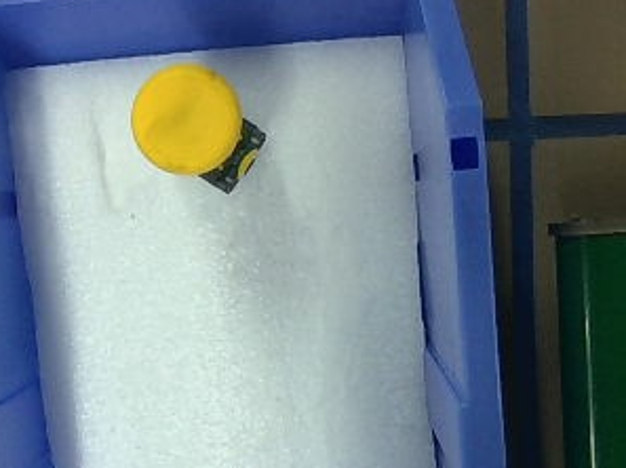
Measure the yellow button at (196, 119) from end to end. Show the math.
True size ≈ 3.8 cm
Edges: (131, 119), (241, 119)
Size in pixels = 241 - 131 = 110 px
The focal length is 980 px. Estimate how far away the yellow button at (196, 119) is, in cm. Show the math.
Distance = focal length × true size / size in pixels = 980 × 3.8 / 110 = 33.9 cm
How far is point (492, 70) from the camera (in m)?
0.439
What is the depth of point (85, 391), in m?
0.426
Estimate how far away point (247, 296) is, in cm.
42.2
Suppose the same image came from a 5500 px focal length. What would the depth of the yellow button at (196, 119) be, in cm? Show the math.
Distance = focal length × true size / size in pixels = 5500 × 3.8 / 110 = 190.0 cm
